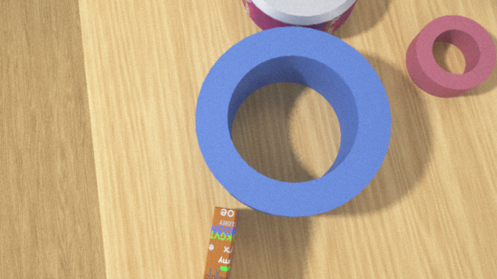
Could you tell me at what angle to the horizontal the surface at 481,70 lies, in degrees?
0°
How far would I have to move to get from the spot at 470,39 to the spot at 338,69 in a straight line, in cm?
11 centimeters
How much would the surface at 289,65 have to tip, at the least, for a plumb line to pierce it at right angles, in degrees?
90°
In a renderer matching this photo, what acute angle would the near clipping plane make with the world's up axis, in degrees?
79°
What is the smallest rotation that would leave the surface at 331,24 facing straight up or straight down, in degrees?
90°
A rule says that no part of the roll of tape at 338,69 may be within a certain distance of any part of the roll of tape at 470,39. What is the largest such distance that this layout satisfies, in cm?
4 centimeters
